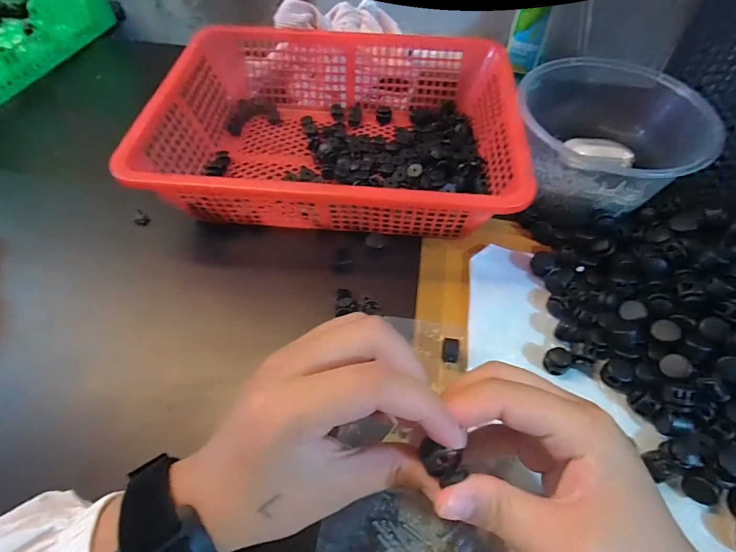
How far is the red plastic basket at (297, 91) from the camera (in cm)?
36.2
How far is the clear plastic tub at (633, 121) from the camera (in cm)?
33.3
